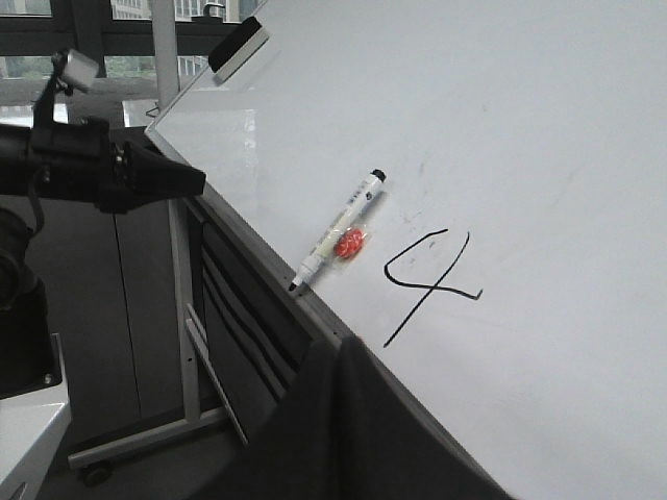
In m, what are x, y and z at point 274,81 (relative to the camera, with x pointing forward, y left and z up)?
(0.720, 0.088, 0.222)

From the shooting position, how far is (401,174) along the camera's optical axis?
45.9cm

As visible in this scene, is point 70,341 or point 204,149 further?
point 70,341

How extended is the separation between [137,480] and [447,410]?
1203 mm

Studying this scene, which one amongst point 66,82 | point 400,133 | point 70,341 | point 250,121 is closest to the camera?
point 66,82

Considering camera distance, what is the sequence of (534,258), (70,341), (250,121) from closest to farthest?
1. (534,258)
2. (250,121)
3. (70,341)

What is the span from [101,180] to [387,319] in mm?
252

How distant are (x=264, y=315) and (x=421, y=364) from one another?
23.9 centimetres

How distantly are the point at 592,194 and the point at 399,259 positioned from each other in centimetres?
14.3

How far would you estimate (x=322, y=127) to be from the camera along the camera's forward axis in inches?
22.90

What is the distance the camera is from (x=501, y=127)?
415mm

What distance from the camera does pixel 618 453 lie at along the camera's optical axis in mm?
253

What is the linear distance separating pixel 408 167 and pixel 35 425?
1.262 feet

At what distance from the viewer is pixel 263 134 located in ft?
2.163

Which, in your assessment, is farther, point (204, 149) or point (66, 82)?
point (204, 149)

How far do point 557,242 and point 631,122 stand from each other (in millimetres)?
99

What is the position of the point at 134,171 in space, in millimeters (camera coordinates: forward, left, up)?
(428, 169, 57)

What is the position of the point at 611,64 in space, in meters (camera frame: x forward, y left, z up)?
(0.381, -0.203, 0.130)

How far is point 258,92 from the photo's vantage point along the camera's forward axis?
73.2 cm

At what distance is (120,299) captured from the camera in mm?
1143

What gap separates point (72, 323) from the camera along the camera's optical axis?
1111 mm

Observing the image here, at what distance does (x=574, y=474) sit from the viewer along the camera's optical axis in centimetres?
25.9

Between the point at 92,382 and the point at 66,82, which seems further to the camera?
the point at 92,382
